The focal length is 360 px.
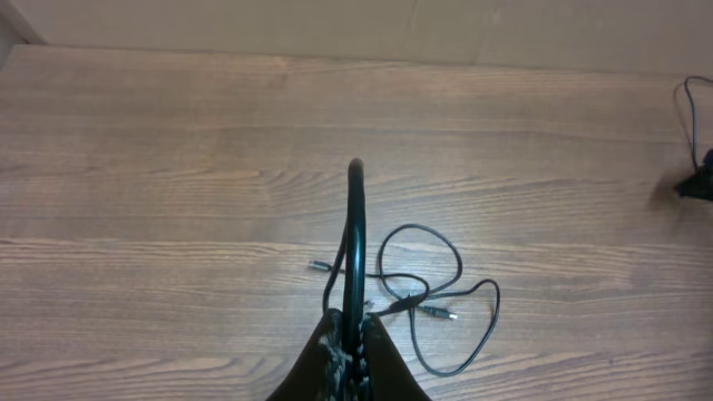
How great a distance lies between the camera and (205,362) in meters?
0.480

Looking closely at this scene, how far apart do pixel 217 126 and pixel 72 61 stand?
314mm

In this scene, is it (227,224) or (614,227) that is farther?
(614,227)

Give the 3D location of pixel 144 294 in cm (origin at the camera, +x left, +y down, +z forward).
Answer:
(30.2, 13.2, 50.9)

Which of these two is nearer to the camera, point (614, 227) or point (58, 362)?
point (58, 362)

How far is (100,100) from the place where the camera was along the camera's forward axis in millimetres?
634

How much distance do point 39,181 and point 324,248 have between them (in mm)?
463

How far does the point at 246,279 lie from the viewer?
1.732 feet

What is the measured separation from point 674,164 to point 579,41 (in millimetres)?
290

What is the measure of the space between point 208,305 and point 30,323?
9.14 inches

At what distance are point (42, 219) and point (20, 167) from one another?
0.108 metres

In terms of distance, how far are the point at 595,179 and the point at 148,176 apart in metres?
0.766

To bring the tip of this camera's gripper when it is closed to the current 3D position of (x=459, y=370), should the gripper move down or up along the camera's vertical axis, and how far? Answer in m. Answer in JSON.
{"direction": "down", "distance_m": 0.200}

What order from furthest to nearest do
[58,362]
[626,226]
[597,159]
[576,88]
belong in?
[576,88], [597,159], [626,226], [58,362]

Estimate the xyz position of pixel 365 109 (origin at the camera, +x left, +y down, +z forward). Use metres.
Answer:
(-0.015, -0.169, 0.668)

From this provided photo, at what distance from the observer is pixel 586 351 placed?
52.2 centimetres

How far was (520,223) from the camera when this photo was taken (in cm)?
59.7

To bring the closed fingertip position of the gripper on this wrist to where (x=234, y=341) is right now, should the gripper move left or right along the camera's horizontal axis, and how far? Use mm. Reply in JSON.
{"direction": "left", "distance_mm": 167}

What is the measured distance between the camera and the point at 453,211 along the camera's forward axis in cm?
59.8

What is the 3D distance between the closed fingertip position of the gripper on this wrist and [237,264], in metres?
0.478

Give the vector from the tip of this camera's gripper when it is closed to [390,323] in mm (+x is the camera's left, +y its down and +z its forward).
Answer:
(-48, 142, 423)

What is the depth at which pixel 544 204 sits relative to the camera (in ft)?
2.019

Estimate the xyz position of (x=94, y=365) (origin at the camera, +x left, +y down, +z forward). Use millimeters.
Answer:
(344, 215, 468)

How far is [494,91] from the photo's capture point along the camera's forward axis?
709 millimetres

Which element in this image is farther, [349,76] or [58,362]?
[349,76]

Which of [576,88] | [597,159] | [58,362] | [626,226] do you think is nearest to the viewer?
[58,362]

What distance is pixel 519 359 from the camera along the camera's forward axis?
1.676 feet
